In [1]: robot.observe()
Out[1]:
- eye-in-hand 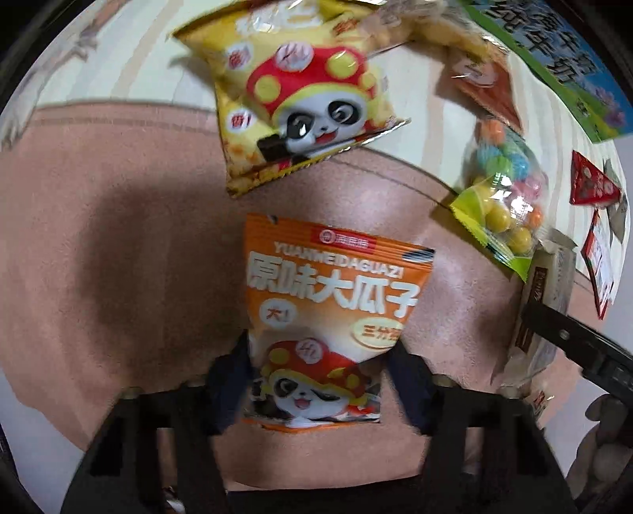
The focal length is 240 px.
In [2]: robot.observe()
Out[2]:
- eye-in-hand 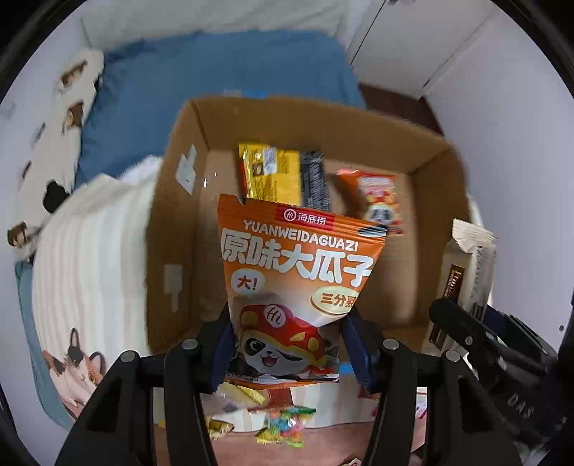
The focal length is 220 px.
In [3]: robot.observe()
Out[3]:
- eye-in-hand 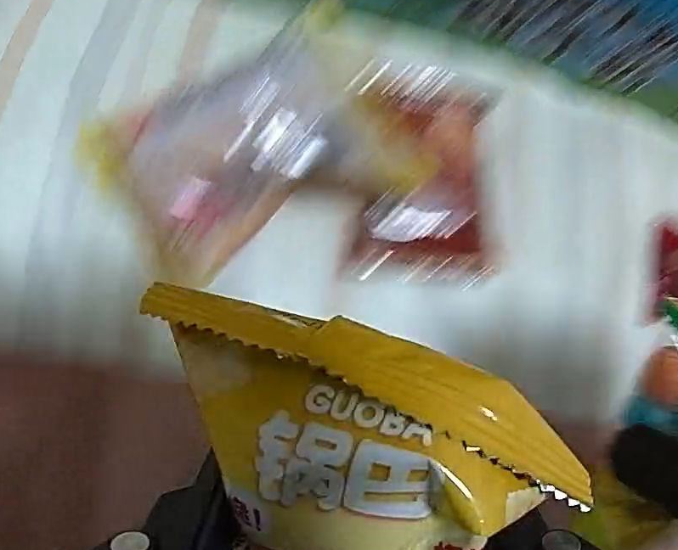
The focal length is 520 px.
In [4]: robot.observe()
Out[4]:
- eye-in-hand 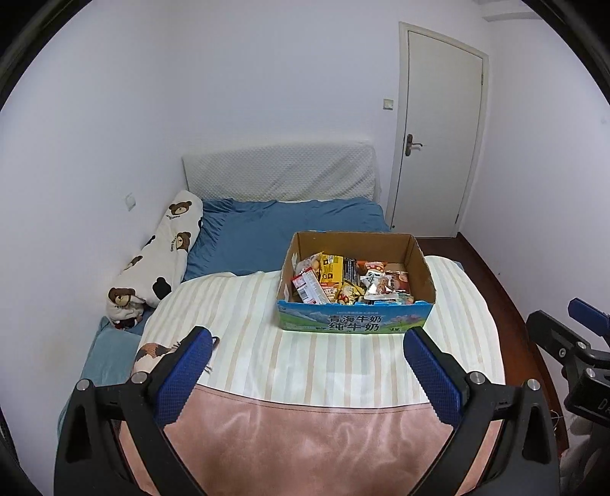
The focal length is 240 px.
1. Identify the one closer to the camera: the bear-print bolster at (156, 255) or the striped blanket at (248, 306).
the striped blanket
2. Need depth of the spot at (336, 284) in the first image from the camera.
8.4 centimetres
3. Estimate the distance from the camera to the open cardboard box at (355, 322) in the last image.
51.4 centimetres
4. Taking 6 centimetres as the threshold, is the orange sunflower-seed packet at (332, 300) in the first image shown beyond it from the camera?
yes
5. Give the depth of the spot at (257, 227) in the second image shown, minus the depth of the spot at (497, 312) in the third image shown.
-14.8 centimetres
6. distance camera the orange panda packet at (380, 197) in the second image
26.4 centimetres
